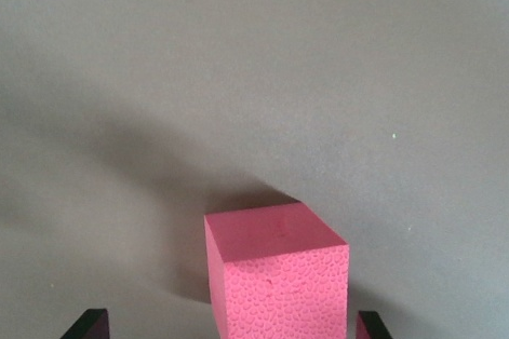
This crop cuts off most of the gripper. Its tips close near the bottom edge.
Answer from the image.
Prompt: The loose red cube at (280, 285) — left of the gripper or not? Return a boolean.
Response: False

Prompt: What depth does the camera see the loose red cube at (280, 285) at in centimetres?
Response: Approximately 19.1 centimeters

